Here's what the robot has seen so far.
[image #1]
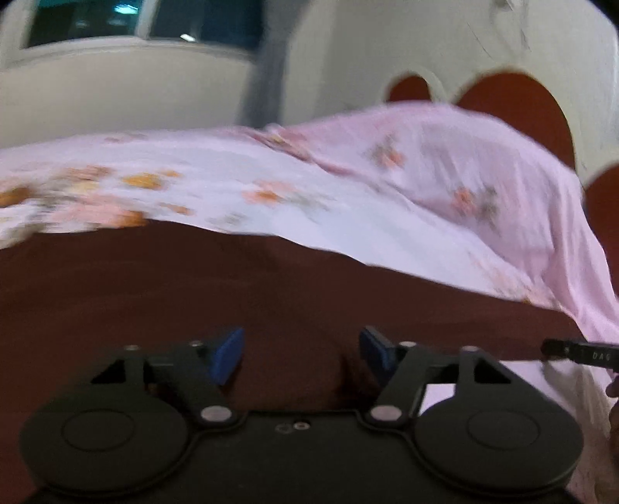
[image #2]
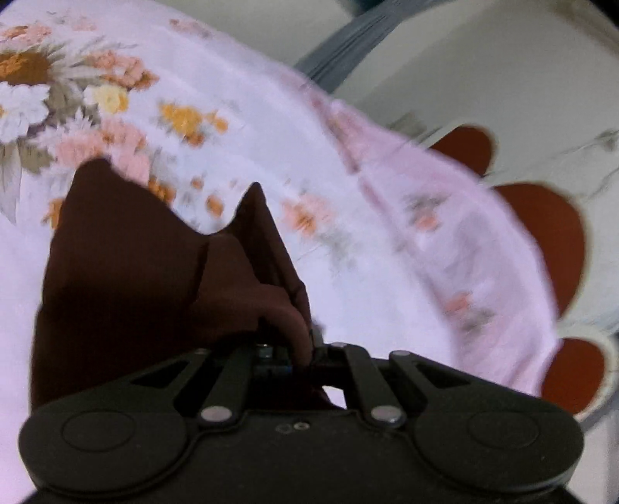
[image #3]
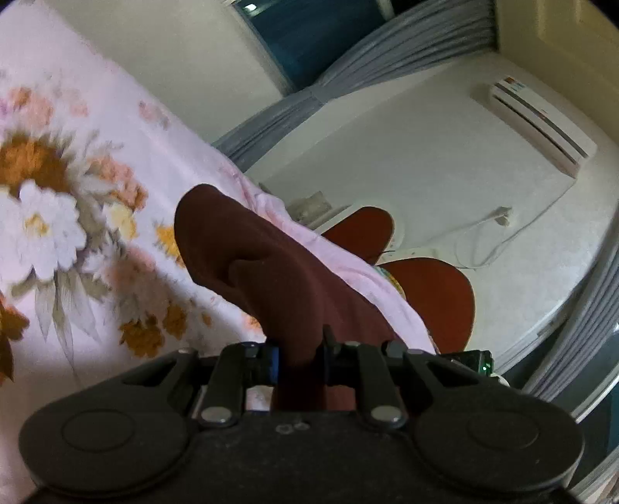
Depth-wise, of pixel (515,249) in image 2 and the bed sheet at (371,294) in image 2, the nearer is the bed sheet at (371,294) in image 2.
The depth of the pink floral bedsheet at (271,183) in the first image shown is 50.2 cm.
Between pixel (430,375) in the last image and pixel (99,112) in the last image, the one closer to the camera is pixel (430,375) in the last image.
